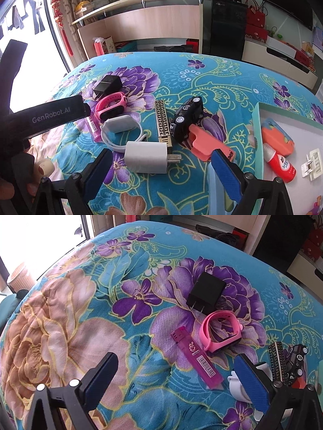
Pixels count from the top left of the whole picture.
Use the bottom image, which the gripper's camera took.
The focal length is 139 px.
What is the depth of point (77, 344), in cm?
13.8
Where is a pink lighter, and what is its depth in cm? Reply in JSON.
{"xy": [196, 360], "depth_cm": 14.1}
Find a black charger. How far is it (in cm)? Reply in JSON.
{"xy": [206, 292], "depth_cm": 17.8}
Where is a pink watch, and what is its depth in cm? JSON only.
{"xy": [221, 332], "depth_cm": 17.6}
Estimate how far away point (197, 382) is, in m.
0.136
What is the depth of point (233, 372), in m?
0.136
